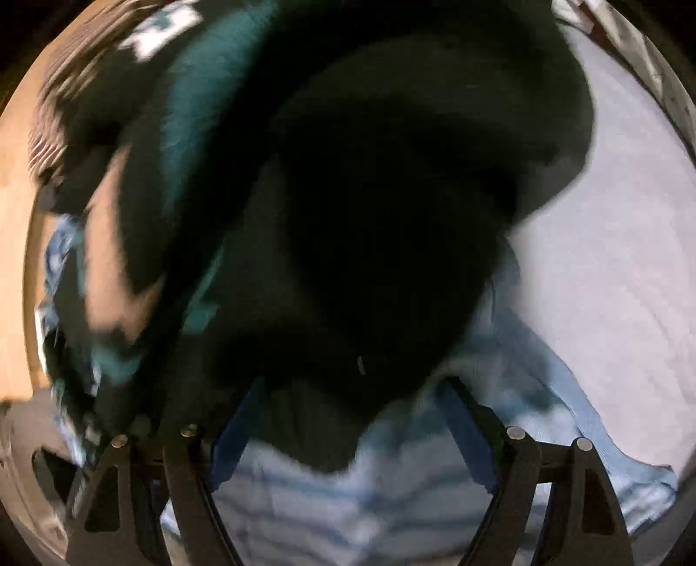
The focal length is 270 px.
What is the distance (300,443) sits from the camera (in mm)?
128

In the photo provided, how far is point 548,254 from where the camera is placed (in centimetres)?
9.9

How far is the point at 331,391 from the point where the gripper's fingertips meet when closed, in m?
0.01

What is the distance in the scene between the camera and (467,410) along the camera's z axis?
84 mm

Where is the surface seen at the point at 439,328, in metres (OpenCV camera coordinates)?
(0.038, 0.013, 0.106)

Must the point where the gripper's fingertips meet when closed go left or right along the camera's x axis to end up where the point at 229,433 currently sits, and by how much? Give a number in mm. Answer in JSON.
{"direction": "left", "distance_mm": 40}

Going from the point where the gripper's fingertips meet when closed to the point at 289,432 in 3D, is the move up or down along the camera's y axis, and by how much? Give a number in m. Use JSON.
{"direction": "down", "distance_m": 0.036}

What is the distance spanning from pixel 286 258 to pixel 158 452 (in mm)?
93

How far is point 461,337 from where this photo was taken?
4.18 inches

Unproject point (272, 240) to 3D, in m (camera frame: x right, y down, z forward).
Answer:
(-0.033, -0.026, 0.115)

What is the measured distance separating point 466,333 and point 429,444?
59 mm

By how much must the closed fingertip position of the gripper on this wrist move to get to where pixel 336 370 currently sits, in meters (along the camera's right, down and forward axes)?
(-0.006, -0.004, -0.013)

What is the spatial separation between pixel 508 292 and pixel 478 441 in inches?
2.60

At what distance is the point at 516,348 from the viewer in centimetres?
10.4

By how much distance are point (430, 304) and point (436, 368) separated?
0.03m

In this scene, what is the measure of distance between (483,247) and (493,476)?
86mm

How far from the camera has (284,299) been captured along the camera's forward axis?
11.7 cm

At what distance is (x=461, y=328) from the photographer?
105 millimetres

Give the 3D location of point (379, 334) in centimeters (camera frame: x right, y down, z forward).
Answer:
(1.3, 1.5, 11.0)

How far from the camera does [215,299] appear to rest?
0.417 ft

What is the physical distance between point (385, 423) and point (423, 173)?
0.11 m

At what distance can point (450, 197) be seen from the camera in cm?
9.8
